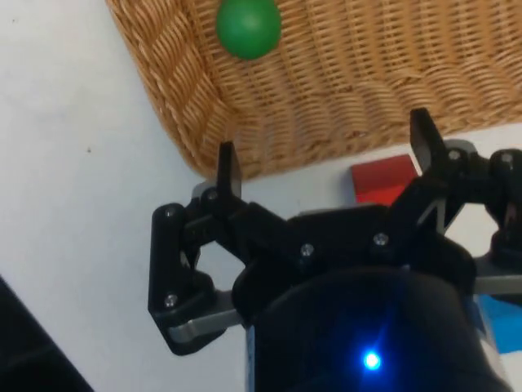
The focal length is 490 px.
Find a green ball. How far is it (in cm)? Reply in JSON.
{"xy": [249, 27], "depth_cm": 31.3}
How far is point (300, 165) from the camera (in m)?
0.358
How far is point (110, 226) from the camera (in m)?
0.474
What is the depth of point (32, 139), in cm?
42.7
